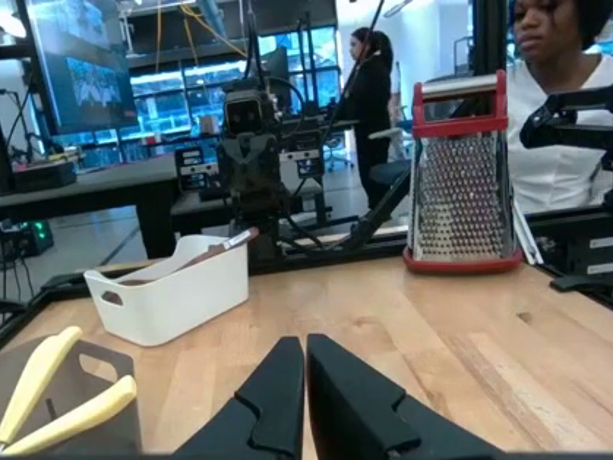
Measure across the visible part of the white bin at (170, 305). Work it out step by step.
Real size ≈ 19.9 cm
Opposite edges: (101, 315), (246, 264)
Size in the image = sqrt((246 - 101)^2 + (315 - 264)^2) = 154 px
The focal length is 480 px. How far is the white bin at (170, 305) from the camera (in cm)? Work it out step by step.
Distance = focal length * real size / size in the image = 480 * 19.9 / 154 = 62.0 cm
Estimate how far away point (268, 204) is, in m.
0.734
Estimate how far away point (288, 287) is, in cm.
68.8
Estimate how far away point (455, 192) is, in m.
0.625
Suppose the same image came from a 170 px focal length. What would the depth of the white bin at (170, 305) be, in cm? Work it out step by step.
Distance = focal length * real size / size in the image = 170 * 19.9 / 154 = 22.0 cm
